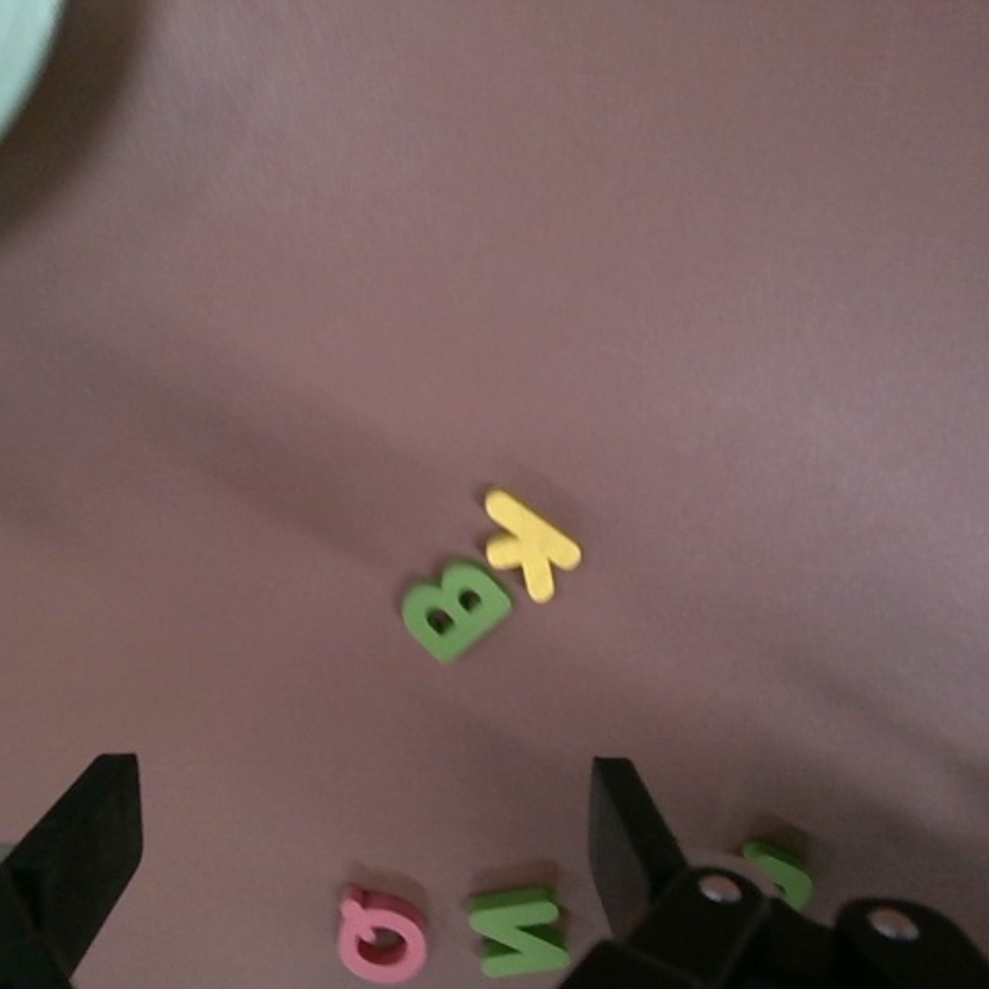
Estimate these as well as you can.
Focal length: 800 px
distance gripper fingertips→the pink letter at (373, 915)? In centimeters, please. Roughly is fine.
=> 15 cm
